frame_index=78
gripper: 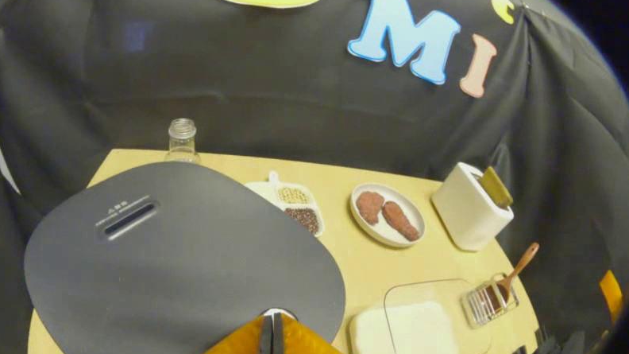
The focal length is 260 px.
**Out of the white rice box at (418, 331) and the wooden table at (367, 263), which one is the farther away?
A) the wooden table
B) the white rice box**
A

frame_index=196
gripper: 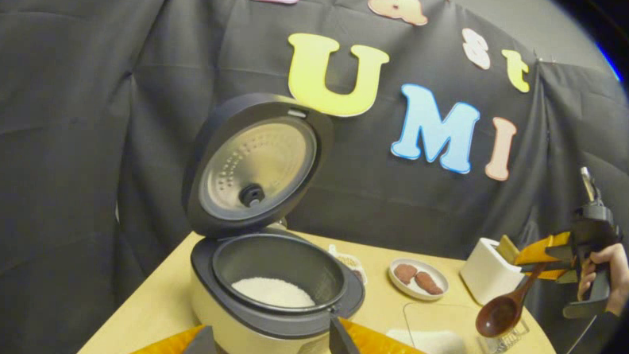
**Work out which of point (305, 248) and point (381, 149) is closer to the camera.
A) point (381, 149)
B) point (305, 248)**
B

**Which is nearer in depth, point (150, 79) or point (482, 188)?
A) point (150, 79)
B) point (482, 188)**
A

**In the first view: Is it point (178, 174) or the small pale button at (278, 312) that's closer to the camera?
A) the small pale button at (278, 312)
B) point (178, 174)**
A

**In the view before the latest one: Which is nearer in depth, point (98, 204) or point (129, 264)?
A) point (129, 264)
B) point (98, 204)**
A

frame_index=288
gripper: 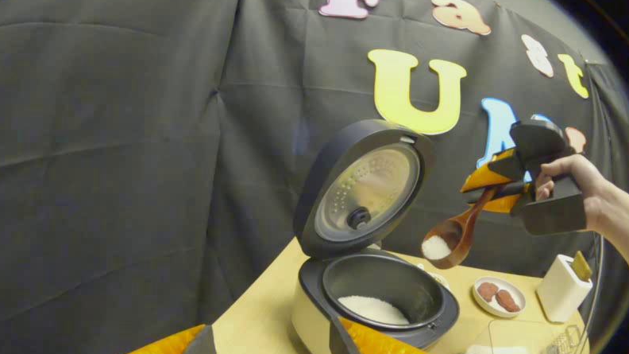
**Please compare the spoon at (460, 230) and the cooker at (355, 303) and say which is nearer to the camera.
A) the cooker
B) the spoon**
B

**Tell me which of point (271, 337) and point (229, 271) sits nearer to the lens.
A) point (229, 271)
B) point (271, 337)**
B

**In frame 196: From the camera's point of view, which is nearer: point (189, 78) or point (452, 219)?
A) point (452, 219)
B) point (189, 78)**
B

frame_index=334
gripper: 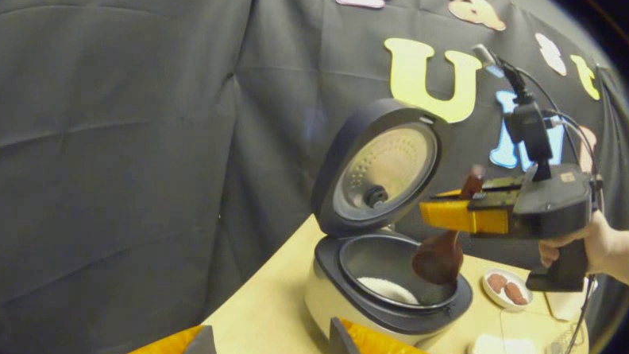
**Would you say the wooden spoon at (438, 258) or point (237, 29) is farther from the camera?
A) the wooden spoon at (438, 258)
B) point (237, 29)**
B

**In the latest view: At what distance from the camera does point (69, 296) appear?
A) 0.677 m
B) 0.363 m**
B

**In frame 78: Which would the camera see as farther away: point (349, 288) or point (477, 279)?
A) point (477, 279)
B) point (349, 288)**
A

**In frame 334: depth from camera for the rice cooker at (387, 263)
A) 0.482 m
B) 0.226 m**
A

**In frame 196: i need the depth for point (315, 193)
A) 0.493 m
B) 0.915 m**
B

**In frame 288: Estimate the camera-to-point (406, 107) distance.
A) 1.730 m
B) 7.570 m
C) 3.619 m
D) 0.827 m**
D

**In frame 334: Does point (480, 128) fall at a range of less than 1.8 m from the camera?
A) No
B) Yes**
B

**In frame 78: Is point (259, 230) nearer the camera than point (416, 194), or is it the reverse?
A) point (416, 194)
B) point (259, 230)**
B

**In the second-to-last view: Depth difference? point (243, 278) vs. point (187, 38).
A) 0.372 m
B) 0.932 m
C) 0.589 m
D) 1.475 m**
A

